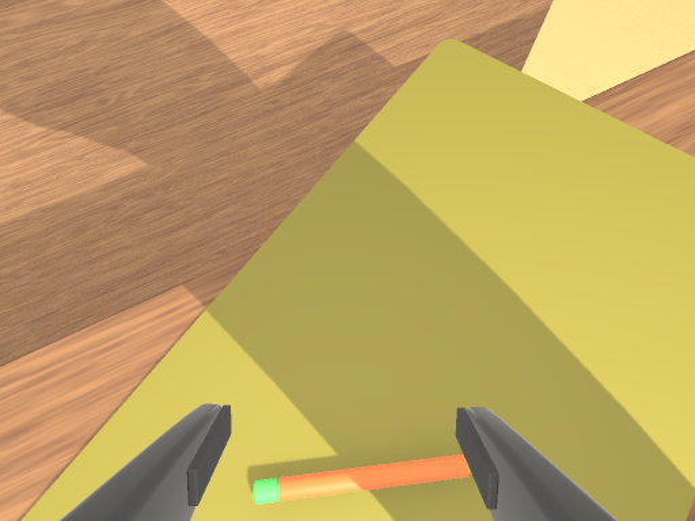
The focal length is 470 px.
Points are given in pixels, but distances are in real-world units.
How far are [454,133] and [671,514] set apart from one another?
0.258m

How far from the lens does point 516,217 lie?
1.025ft

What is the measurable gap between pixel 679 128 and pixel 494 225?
17.0 cm

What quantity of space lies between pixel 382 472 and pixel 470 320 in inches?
3.98

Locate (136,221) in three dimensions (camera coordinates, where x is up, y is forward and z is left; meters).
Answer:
(0.065, 0.792, 0.354)

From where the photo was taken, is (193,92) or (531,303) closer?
(531,303)

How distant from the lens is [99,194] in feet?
2.297

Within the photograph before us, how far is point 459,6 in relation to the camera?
0.733m

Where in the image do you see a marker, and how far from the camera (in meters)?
[360,479], 0.238 meters

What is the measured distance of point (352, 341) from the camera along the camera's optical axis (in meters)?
0.278

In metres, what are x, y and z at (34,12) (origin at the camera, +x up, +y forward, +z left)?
(0.240, 0.458, 0.303)

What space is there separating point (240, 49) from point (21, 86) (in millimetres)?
250

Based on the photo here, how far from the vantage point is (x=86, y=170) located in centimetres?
64.9

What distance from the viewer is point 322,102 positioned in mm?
767

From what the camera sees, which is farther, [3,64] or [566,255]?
[3,64]

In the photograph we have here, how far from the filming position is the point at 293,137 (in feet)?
2.648

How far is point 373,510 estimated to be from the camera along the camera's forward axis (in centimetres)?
24.2

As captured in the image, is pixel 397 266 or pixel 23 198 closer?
pixel 397 266
